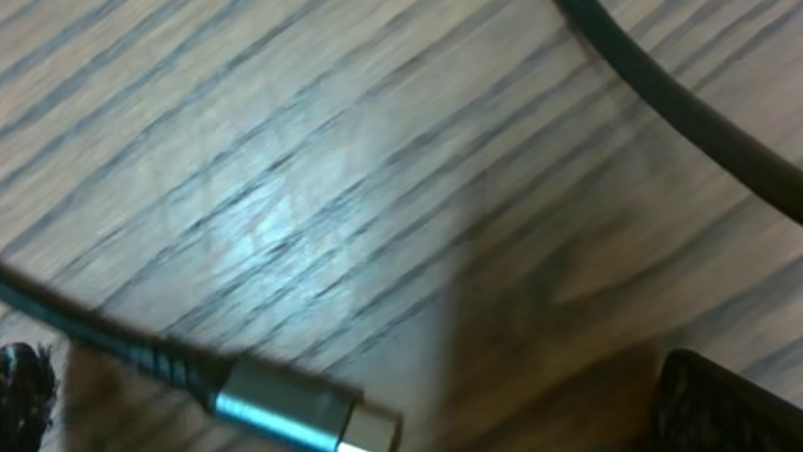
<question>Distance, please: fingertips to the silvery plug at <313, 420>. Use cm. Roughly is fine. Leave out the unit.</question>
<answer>1</answer>
